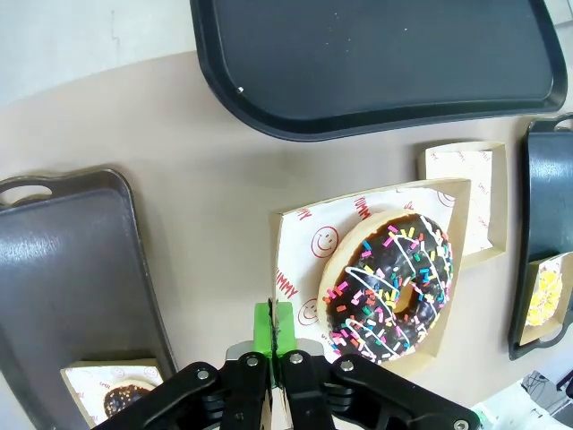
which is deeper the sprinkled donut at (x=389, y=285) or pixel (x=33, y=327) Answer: Pixel (x=33, y=327).
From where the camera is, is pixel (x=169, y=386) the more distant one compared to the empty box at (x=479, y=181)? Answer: No.
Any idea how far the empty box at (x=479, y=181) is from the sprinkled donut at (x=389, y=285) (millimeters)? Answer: About 292 millimeters.
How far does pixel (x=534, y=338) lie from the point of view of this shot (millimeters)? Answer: About 415 millimeters.
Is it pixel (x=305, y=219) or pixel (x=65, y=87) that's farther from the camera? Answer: Pixel (x=65, y=87).
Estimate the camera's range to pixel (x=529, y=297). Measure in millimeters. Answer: About 386 millimeters.
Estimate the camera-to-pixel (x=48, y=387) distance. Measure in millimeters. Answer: About 325 millimeters.
